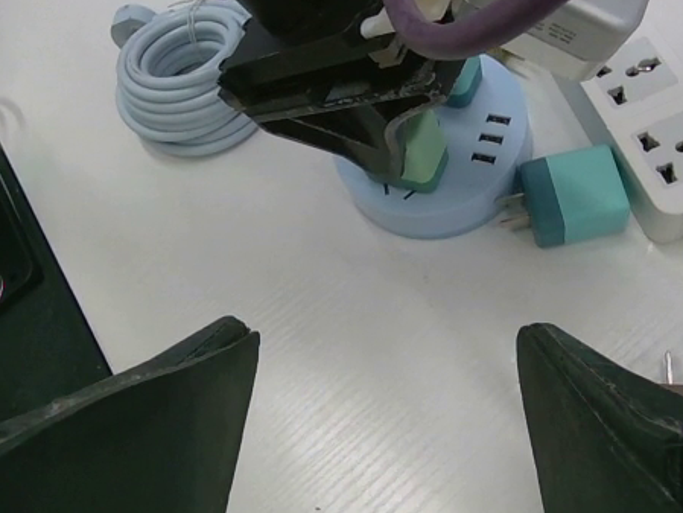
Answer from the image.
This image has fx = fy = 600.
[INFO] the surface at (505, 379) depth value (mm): 282
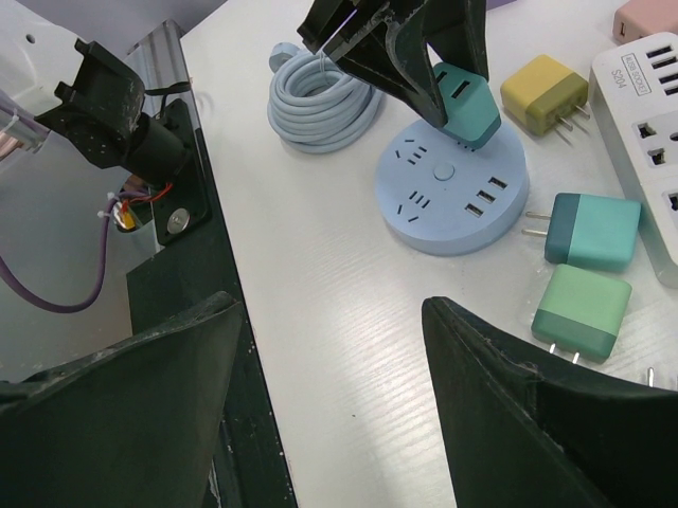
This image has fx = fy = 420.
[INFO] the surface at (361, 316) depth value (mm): 317
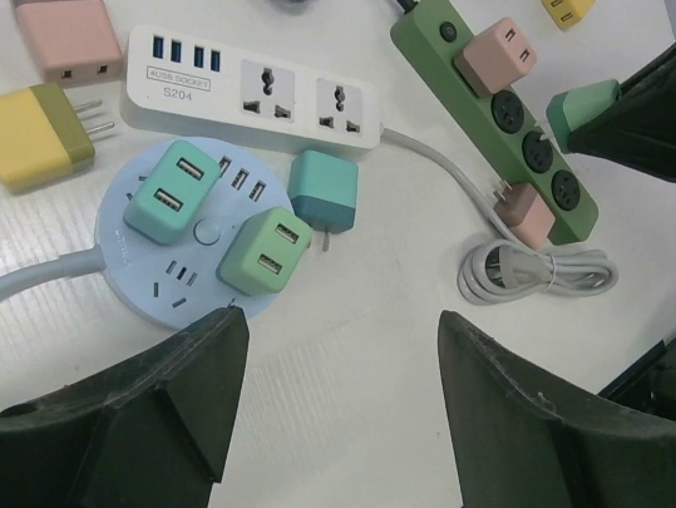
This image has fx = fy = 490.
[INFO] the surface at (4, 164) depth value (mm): 234
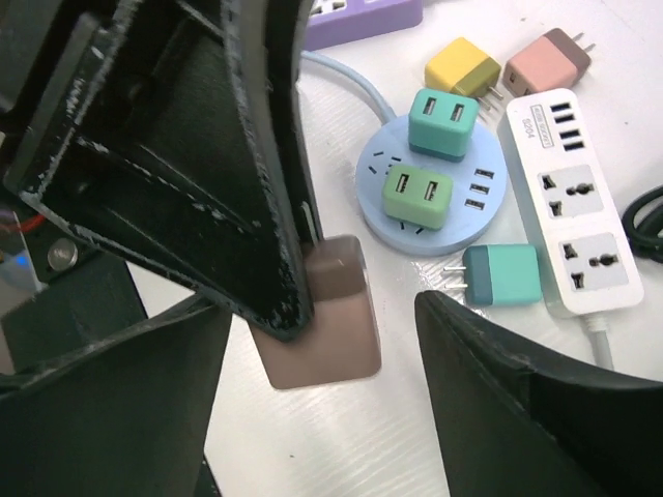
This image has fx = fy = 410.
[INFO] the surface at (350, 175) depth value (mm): 336
